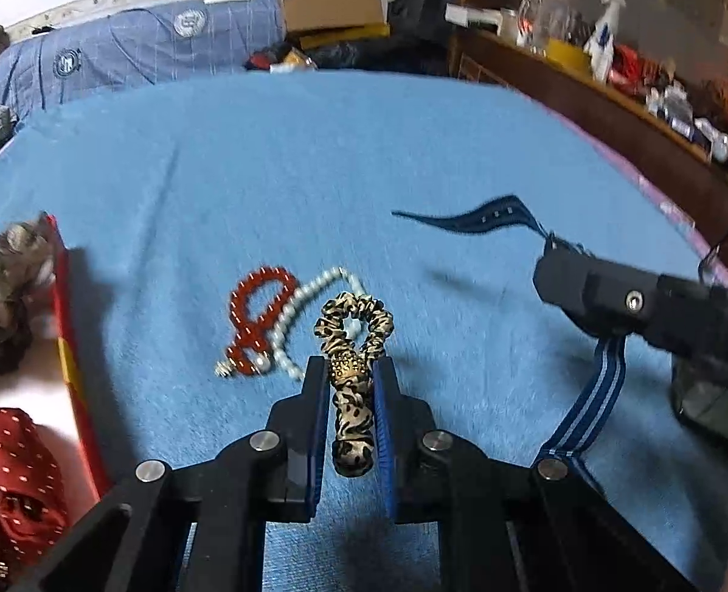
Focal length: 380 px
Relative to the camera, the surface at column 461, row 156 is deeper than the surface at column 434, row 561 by 0.23 metres.
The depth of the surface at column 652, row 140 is 0.47 metres.
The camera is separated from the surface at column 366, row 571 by 0.11 metres.
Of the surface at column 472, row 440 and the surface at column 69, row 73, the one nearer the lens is the surface at column 472, row 440.
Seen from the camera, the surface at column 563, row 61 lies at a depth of 0.60 metres.
